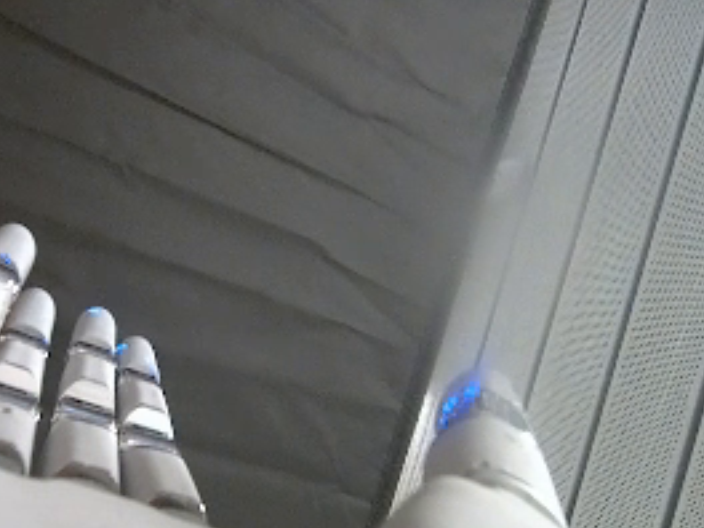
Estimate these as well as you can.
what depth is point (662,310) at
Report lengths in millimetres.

Looking through the camera, point (662,310) is about 1510 mm away.

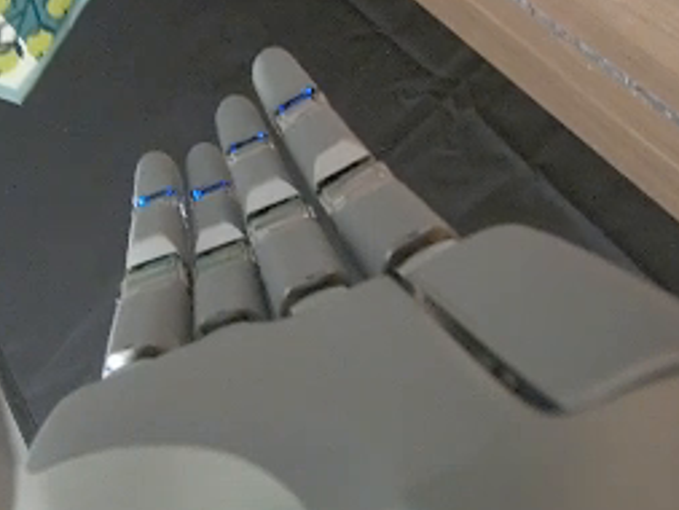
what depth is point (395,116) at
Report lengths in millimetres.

Looking through the camera, point (395,116) is about 738 mm away.

